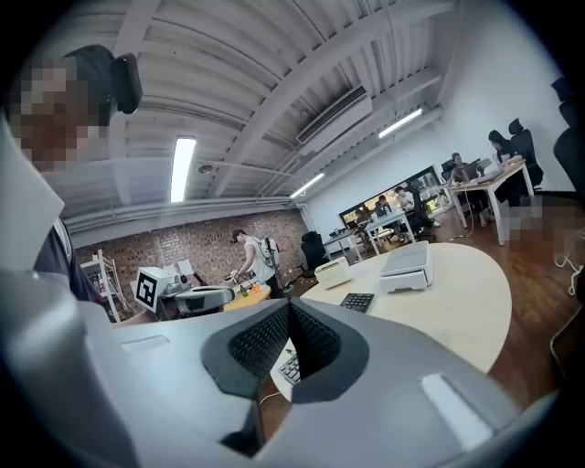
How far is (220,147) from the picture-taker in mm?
1951

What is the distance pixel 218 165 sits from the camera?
2319 mm

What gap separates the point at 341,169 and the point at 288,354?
4522 mm

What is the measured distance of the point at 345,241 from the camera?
183.07 inches

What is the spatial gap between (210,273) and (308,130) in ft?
10.828

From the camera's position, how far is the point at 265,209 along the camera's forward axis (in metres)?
4.225

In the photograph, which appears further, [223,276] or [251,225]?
[251,225]

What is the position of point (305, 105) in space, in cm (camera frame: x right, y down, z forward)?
(23.3, -204.4, 178.5)

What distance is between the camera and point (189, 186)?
2396mm

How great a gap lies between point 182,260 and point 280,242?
270.7 centimetres

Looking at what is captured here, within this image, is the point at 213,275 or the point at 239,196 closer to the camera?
the point at 213,275

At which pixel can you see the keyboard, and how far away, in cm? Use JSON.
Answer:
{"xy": [356, 301], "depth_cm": 50.0}

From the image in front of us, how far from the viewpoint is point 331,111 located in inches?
70.31

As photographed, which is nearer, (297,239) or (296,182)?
(296,182)

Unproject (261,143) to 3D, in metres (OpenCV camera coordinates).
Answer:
(-0.546, -1.628, 2.274)

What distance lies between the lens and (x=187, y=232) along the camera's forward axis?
8.186 feet

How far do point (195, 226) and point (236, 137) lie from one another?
2000 millimetres

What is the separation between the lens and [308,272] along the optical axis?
2.703 m
